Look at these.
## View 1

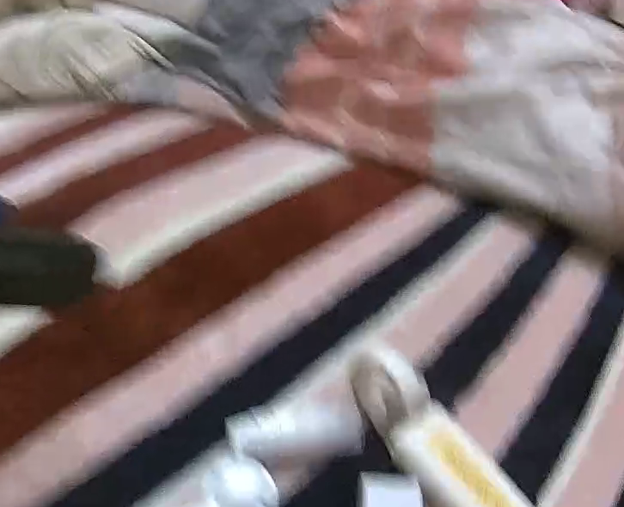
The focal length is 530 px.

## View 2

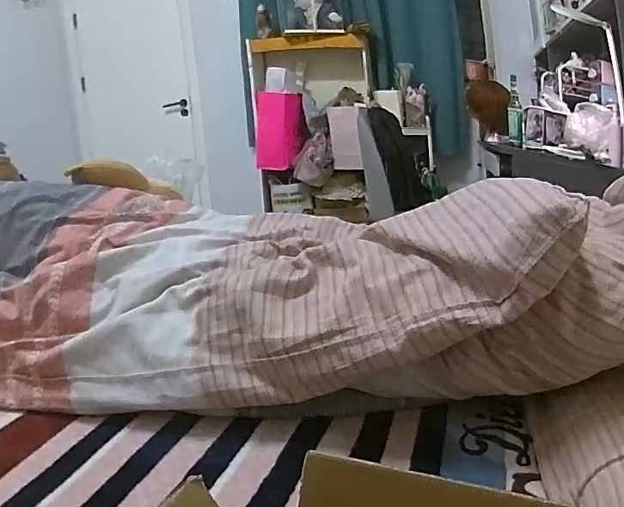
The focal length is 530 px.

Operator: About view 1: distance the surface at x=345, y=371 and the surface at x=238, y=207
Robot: About 7.0 inches
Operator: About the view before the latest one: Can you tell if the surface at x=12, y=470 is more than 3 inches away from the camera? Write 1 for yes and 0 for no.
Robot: 1
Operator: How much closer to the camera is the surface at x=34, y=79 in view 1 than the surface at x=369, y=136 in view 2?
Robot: 56.9 inches
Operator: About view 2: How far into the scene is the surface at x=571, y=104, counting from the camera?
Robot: About 62.0 inches
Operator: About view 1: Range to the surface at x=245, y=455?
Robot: About 8.9 inches
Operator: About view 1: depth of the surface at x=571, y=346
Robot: About 13.0 inches
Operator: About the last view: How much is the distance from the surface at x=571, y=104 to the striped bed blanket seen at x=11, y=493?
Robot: About 71.4 inches
